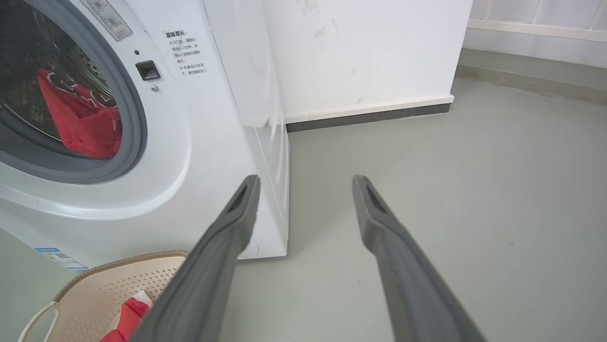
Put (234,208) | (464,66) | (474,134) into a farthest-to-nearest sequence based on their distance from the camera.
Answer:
1. (464,66)
2. (474,134)
3. (234,208)

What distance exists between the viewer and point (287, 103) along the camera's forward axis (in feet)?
3.130

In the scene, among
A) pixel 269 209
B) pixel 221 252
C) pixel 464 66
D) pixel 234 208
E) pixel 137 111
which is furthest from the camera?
pixel 464 66

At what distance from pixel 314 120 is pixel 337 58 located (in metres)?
0.265

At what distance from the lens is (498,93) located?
1.040 meters

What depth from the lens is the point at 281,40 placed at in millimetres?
802

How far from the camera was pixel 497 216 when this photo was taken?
0.596 metres

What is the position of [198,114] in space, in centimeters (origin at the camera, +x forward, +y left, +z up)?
(30.7, 13.6, 7.0)

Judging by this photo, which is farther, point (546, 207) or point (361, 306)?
point (546, 207)

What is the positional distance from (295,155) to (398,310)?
85.3 cm

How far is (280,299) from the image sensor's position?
1.701 feet

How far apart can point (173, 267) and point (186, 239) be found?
0.062 meters

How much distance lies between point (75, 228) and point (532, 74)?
173.5 centimetres

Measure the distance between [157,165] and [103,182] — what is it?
4.89 inches

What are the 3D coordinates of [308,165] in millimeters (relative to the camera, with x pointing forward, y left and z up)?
(856, -25, 10)

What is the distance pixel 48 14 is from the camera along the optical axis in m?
0.238

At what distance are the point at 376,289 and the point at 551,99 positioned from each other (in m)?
1.164

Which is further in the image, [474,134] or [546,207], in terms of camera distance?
[474,134]

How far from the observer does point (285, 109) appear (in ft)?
3.187

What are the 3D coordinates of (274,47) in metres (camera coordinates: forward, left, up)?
(0.815, 0.096, 0.422)

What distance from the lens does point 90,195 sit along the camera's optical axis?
43.2 cm

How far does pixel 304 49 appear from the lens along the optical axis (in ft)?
2.689

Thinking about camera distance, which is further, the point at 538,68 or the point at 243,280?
the point at 538,68
